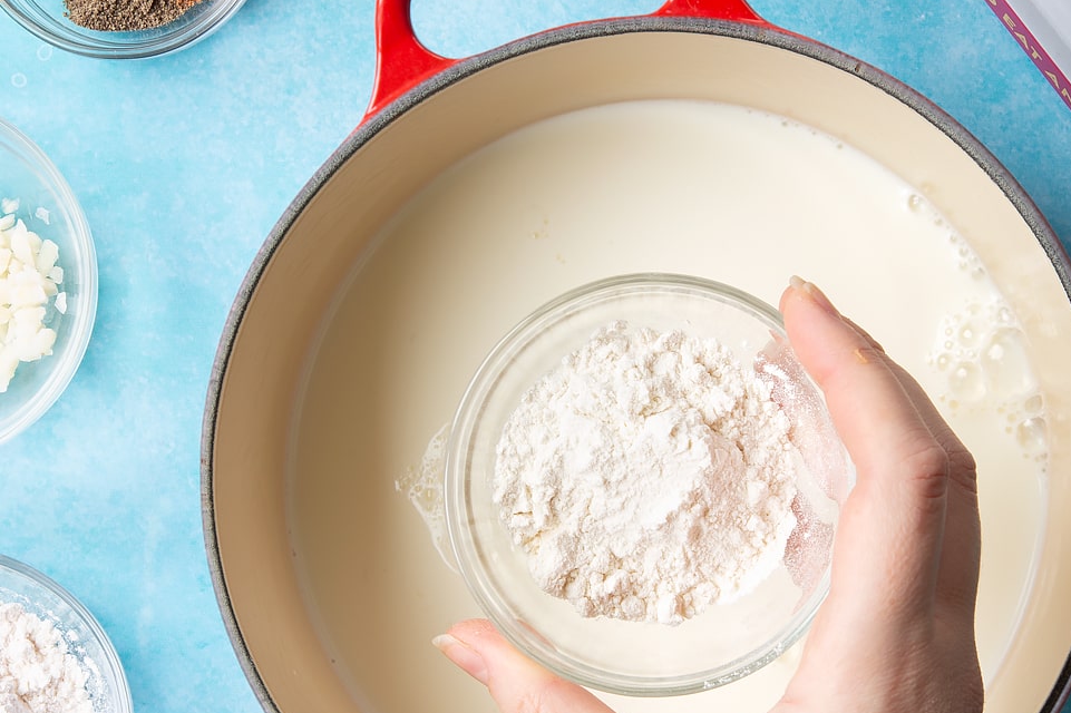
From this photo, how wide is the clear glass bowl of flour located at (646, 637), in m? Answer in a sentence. The width of the clear glass bowl of flour located at (646, 637) is 0.110 metres.
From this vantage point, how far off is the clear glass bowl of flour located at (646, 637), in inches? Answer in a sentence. The range from the camera to the clear glass bowl of flour located at (646, 637) is 19.2 inches.
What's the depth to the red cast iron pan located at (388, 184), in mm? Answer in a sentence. The camera is separated from the red cast iron pan located at (388, 184) by 496 millimetres.
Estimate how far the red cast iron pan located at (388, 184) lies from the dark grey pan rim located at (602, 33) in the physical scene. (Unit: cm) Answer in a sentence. The actual distance between the dark grey pan rim located at (602, 33) and the red cast iron pan located at (388, 184) is close to 7.5 centimetres.
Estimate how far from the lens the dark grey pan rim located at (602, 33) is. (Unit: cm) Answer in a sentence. The z-distance from the camera to the dark grey pan rim located at (602, 33) is 46.7 centimetres.
